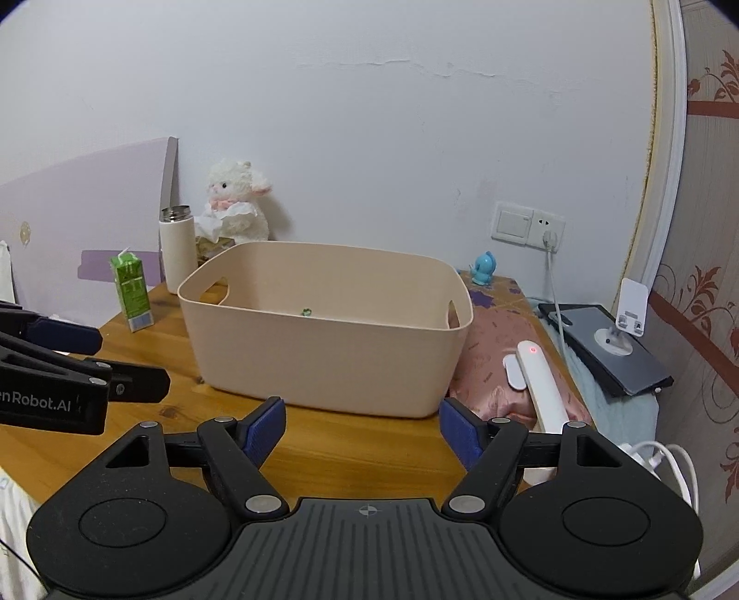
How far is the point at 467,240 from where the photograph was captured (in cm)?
75.6

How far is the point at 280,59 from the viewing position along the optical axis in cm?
58.3

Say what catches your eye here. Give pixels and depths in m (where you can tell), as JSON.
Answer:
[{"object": "phone stand", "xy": [624, 333]}, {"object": "pink pouch", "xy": [504, 365], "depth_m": 0.349}]

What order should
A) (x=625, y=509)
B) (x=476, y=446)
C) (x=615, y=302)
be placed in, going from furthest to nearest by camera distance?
(x=615, y=302) → (x=476, y=446) → (x=625, y=509)

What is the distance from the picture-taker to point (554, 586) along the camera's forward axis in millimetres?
34

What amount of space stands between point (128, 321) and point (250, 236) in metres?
0.344

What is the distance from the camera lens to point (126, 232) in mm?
723

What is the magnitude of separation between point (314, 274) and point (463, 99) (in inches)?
19.86

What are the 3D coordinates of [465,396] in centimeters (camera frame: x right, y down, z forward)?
(9.8, 7.5, 33.9)

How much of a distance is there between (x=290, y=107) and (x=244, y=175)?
0.189m

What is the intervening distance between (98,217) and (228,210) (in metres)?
0.481

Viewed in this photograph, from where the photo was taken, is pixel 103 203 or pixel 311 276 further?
pixel 103 203

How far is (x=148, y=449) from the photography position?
7.3cm

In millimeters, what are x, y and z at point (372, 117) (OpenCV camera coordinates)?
(6, -440, 642)

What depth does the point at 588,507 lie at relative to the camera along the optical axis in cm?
4.9

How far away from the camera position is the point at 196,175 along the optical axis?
0.736m

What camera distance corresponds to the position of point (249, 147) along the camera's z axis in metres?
0.696

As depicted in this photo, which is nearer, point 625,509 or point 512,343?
point 625,509
